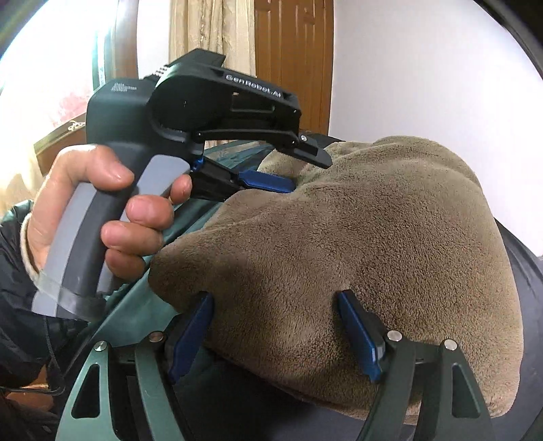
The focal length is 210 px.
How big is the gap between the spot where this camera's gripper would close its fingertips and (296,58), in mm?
1629

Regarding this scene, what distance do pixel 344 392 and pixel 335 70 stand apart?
6.334 feet

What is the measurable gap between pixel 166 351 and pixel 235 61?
105.3 centimetres

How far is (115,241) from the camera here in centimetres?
8.1

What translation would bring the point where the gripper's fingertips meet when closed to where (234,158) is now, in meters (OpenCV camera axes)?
(-0.091, -0.211, 0.305)

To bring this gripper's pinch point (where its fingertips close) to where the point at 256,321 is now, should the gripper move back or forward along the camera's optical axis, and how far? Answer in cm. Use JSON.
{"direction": "back", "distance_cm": 2.2}

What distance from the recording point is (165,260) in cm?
12.2

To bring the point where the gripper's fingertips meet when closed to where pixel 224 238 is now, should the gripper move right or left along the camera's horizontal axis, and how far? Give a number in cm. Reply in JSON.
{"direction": "left", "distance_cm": 3.2}

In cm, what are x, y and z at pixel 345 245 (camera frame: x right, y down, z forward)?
(4.3, 0.5, 12.1)

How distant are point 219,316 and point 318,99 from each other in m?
1.84

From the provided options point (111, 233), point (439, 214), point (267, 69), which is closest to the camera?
point (111, 233)

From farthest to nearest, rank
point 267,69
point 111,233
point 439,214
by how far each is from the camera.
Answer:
point 267,69 > point 439,214 > point 111,233

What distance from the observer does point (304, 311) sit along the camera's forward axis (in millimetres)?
106

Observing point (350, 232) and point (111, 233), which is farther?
point (350, 232)

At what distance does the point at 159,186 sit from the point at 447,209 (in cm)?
17.6

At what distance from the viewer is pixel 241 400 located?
0.10m

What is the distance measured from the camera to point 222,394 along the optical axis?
0.11 meters

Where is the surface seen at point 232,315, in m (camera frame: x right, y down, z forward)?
(-0.024, 0.044, 0.112)

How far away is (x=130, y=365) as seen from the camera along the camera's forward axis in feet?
0.18

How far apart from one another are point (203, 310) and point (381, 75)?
1.70 m

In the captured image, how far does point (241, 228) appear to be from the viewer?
0.13 m

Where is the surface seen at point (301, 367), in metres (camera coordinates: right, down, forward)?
(0.014, 0.067, 0.093)

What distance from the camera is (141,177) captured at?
0.303 ft

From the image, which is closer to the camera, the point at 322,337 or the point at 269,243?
the point at 322,337

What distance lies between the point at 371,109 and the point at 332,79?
0.45m

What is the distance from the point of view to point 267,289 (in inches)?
4.43

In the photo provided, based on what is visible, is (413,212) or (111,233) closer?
(111,233)
